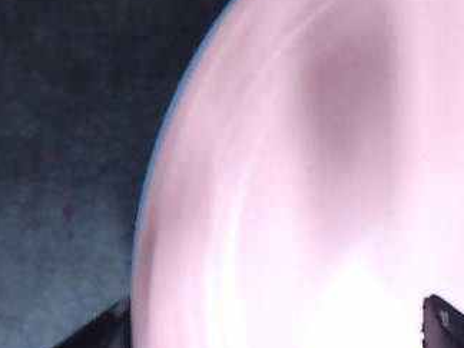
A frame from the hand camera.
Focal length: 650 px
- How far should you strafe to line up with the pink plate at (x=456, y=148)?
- 4.9cm to the right.
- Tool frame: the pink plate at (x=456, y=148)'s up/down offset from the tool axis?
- 1.0cm up.
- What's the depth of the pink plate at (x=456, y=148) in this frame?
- Around 18.5cm.
